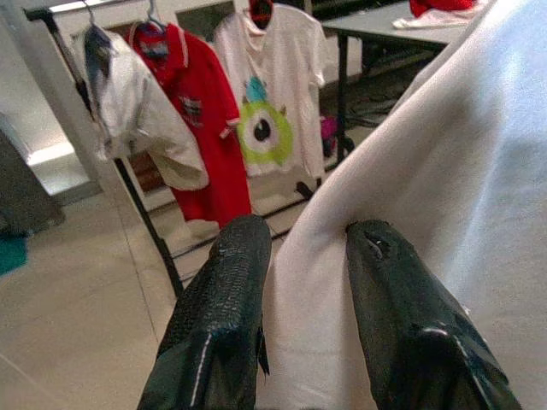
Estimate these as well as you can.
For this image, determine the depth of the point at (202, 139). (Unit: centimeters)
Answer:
96.0 centimeters.
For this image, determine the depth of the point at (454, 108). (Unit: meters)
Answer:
The camera is 0.083 meters from the point at (454, 108).
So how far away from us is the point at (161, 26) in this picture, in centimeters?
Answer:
86.3 centimeters or so.
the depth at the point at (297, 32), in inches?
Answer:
Depth: 37.6 inches.
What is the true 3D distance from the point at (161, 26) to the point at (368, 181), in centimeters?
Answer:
It comes to 94.2 centimeters.
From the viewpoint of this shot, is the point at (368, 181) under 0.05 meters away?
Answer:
No
